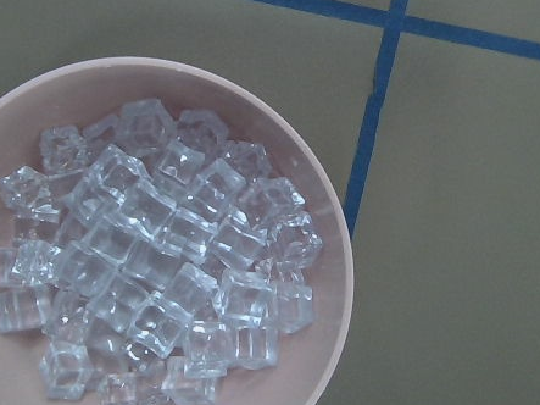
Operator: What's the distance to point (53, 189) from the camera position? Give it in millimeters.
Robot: About 298 mm from the camera.
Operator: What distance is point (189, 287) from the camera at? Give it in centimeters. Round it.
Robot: About 29 cm from the camera.
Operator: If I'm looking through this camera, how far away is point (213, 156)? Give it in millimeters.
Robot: It's about 294 mm away.
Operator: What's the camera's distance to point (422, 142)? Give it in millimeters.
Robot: Depth: 348 mm.
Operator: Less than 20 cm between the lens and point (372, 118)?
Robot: no
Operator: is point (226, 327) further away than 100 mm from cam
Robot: yes
